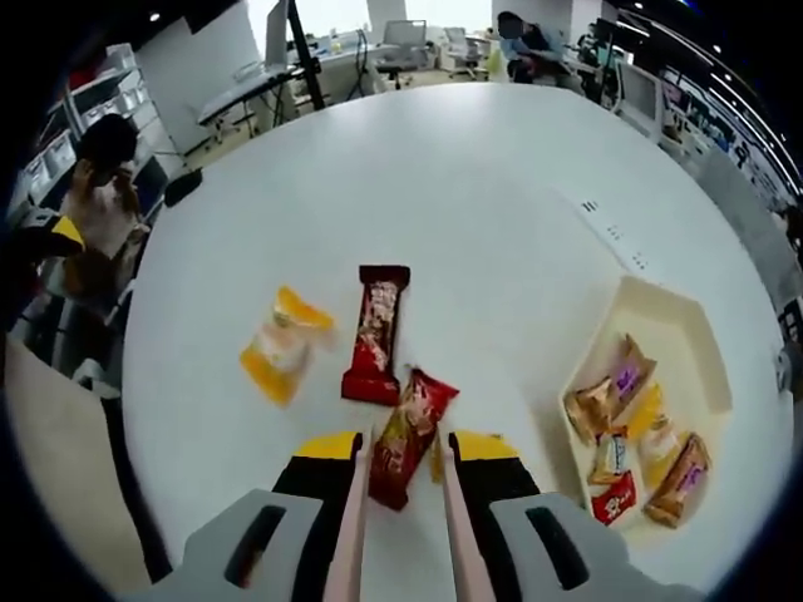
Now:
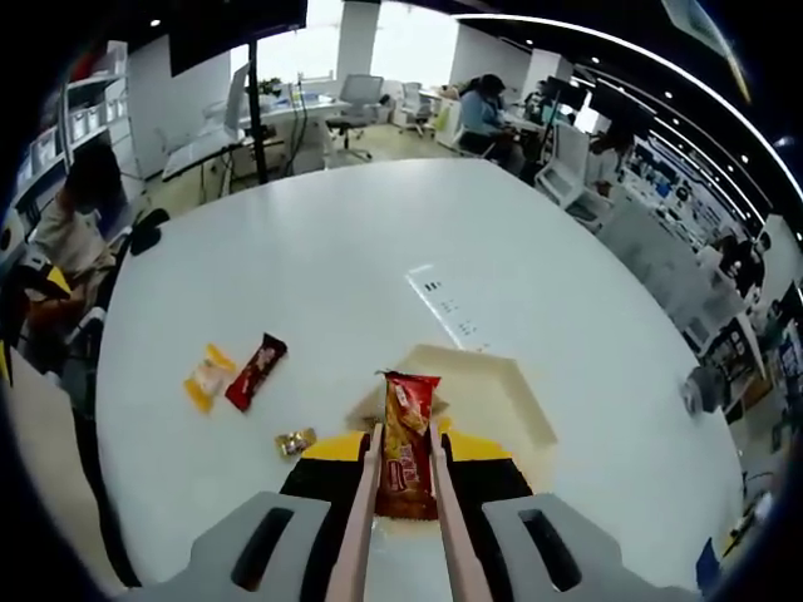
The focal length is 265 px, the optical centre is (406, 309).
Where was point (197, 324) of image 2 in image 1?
[258, 263]
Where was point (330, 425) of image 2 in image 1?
[513, 408]
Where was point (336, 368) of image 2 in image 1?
[508, 312]
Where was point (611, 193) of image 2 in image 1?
[683, 140]
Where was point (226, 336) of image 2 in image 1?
[309, 275]
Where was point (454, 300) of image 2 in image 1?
[618, 225]
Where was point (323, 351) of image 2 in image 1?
[481, 287]
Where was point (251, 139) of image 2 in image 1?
[302, 69]
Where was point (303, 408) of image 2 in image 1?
[464, 383]
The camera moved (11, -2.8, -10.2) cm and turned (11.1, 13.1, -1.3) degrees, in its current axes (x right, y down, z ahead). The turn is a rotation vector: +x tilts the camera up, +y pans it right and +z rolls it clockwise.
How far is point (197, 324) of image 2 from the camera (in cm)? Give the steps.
In image 1: (258, 263)
Lens distortion: too large to triangulate
Depth by eye ≈ 29.1 cm
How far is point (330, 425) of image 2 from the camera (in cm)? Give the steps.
In image 1: (513, 408)
Lens distortion: too large to triangulate
Depth by eye ≈ 24.8 cm
